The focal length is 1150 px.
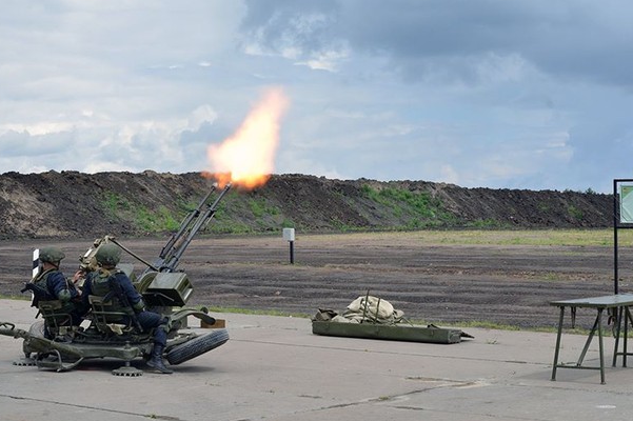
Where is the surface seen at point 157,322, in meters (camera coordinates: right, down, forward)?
(-1.89, 1.34, 13.64)

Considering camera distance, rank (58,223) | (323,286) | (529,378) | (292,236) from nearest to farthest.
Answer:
(529,378), (323,286), (292,236), (58,223)

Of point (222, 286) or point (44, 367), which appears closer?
point (44, 367)

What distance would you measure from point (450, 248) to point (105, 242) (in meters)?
39.1

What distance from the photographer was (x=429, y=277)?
33513 mm

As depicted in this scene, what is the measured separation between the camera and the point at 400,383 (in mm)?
12789

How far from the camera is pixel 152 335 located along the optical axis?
1375cm

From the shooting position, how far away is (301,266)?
38.9m

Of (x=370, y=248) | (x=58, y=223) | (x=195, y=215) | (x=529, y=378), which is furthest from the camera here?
(x=58, y=223)

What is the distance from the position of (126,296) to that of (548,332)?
7996 mm

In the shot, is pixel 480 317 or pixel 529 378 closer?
pixel 529 378

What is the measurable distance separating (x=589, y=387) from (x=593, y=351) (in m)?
3.45

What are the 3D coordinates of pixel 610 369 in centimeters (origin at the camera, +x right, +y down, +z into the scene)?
(356, 193, 1401)

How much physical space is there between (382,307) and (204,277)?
1694 cm

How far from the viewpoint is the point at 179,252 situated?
15.4 m

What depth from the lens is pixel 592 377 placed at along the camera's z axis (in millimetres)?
13277

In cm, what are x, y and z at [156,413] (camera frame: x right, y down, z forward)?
(-151, 191, 1082)

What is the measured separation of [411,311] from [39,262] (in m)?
10.2

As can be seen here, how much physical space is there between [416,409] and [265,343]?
240 inches

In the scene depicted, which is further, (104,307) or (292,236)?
(292,236)

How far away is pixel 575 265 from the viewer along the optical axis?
1531 inches

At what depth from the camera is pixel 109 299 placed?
13602 mm

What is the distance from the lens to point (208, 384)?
501 inches
